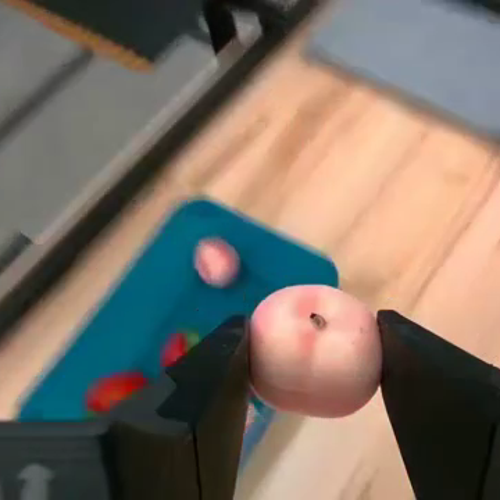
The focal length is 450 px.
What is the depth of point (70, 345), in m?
0.272
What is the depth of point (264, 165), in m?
0.390
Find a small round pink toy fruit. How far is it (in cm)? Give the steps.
Location: (315, 352)
Edges: (315, 285), (315, 415)
Size in pixels = 415 − 285 = 130 px
True size ≈ 3.0 cm
Distance = focal length × true size / size in pixels = 450 × 3.0 / 130 = 10.4 cm
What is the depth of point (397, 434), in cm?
9.2
